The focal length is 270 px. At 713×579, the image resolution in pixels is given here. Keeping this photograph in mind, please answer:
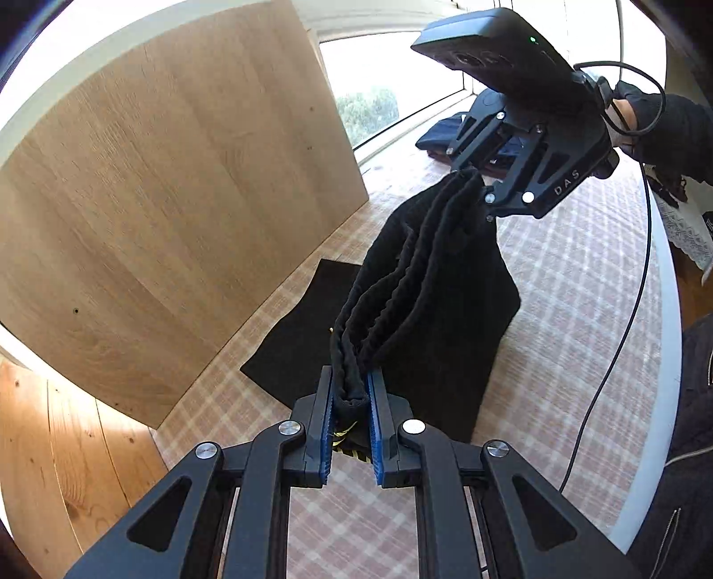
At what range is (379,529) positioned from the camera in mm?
215

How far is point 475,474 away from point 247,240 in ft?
1.134

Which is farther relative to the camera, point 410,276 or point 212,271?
point 212,271

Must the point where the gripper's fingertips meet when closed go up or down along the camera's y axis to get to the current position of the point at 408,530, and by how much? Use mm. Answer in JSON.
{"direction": "down", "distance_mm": 199}

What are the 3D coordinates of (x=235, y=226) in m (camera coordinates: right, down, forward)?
(-0.145, -0.096, 0.311)

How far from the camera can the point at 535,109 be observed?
0.102 m

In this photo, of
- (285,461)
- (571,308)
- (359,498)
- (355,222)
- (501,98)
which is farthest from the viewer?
(355,222)

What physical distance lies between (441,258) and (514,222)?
1.240ft

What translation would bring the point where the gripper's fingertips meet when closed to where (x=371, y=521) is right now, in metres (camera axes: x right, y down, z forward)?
(0.020, 0.193, 0.092)

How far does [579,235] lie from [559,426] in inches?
13.50

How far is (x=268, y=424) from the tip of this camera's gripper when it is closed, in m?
0.230

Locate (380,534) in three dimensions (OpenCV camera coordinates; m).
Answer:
(0.029, 0.240, 0.212)

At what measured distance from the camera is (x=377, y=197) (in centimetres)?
49.9

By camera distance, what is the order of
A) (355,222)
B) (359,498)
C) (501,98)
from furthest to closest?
(355,222)
(359,498)
(501,98)

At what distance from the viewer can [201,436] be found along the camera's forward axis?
0.305 metres

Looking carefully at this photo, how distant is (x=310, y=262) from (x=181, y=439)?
1.117 ft

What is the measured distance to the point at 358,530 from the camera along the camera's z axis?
0.218 m

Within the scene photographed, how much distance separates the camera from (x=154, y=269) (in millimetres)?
250

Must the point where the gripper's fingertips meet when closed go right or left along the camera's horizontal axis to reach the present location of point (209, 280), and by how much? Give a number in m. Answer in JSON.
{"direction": "left", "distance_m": 0.178}

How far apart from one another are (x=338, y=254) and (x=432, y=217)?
30.5 cm

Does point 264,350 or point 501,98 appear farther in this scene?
point 264,350

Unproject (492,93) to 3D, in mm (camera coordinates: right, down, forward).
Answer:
(98, -147, 131)

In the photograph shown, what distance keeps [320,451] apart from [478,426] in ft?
0.833

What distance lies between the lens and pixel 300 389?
314 mm

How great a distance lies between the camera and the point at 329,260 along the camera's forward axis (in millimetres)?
424

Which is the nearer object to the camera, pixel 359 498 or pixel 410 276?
pixel 410 276

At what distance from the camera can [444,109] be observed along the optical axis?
0.715 meters
